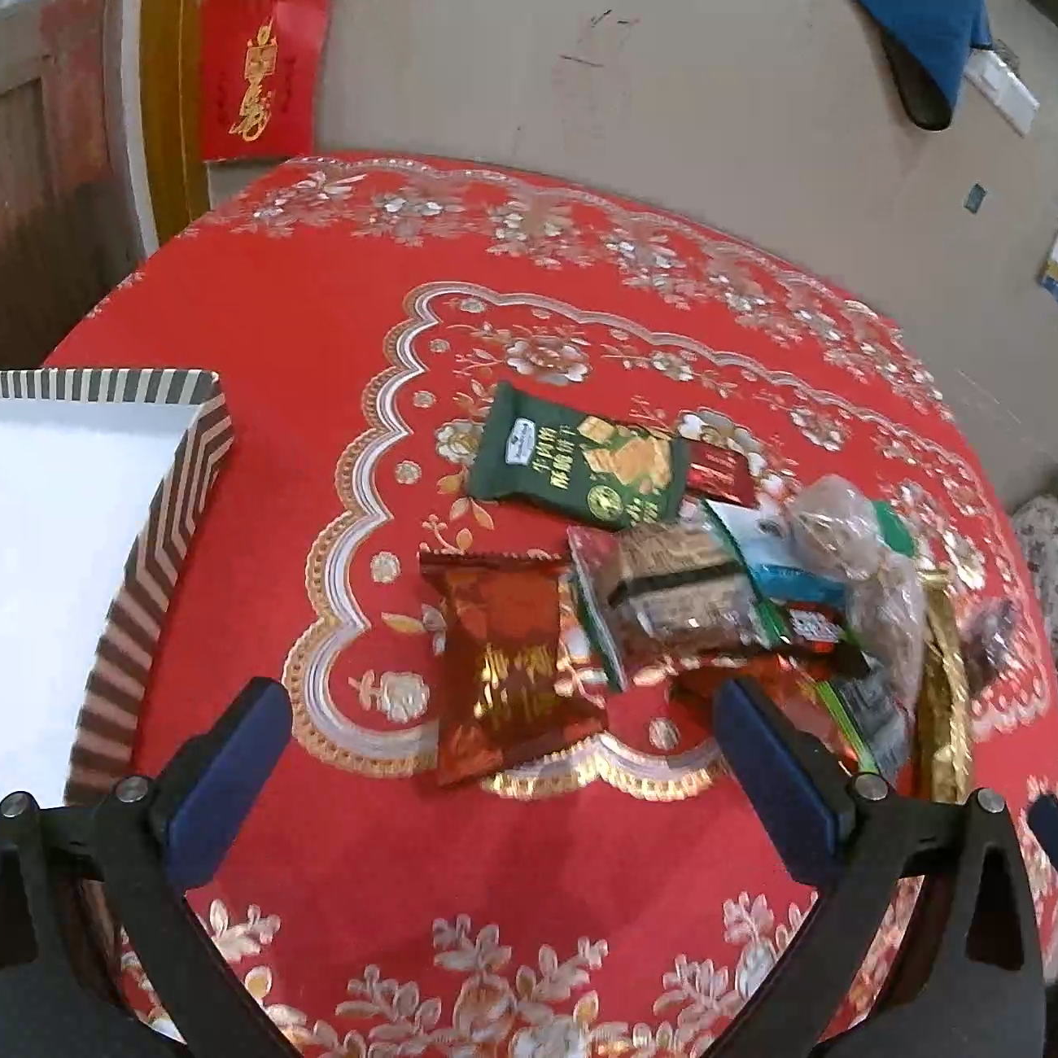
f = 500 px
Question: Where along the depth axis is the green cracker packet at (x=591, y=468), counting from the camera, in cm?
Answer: ~20.6 centimeters

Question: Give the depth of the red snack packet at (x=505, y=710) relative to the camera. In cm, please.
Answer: ~13.4 centimeters

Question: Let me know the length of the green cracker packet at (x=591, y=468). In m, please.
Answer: ~0.092 meters

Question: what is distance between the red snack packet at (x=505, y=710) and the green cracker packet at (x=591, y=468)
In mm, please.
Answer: ~111 millimeters

